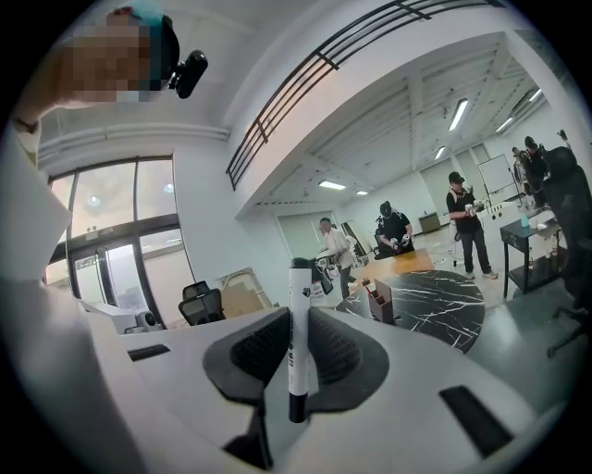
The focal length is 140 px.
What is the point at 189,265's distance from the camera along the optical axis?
2520 millimetres

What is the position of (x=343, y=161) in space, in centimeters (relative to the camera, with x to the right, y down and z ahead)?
(108.5, -181.1, 302.5)

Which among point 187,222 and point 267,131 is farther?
point 187,222

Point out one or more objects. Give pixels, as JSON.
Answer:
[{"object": "white marker", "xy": [299, 356]}, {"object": "upright marker", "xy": [299, 332]}]

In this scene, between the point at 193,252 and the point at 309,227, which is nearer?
the point at 193,252

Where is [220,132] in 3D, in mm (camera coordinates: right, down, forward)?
(-2323, -3124, 3296)

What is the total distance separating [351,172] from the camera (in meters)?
3.83

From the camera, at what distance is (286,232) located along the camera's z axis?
4.34 metres

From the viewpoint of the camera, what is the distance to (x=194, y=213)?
105.72 inches

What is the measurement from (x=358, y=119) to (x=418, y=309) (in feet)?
8.35

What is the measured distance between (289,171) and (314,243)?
2.95 meters

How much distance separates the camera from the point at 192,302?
1328 millimetres

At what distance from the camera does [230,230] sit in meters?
3.14

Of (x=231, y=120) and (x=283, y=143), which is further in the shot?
(x=231, y=120)

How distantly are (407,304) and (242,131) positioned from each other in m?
4.29

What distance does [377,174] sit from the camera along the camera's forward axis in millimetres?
4673

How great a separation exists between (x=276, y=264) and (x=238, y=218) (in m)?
1.56

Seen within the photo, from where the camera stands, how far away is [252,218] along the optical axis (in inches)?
142.31
